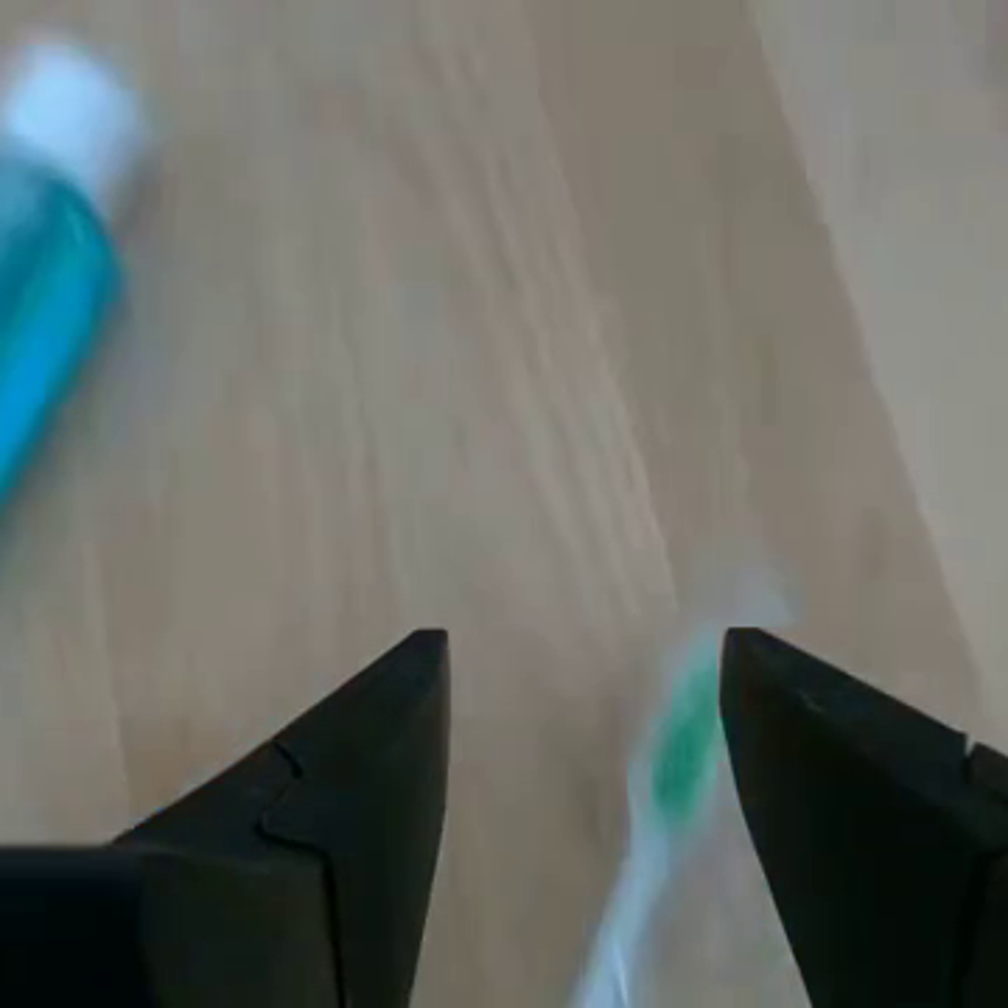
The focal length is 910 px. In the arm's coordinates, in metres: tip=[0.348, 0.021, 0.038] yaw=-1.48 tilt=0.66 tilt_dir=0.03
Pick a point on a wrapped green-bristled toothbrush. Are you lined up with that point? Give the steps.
Wrapped green-bristled toothbrush: at (670, 757)
Spot straight below the gripper: (547, 696)
Gap right in the image ≈ 0.020 m
Gap up in the image ≈ -0.010 m
Image right, in the arm's axes = (cos(yaw), sin(yaw)) = (cos(-1.48), sin(-1.48)) = (0.091, -0.996)
Image up, in the arm's axes = (-sin(yaw), cos(yaw)) = (0.996, 0.091)
Move = gap right × image right + gap up × image up = 0.020 × (0.091, -0.996) + (-0.010) × (0.996, 0.091) = (-0.008, -0.021) m
Target = tip + move = (0.348, 0.021) + (-0.008, -0.021) = (0.340, 0.000) m
Length of the move = √((-0.008)² + (-0.021)²) = 0.022 m
Lined up (within 0.02 m)? 0.022 ≥ 0.02, so no
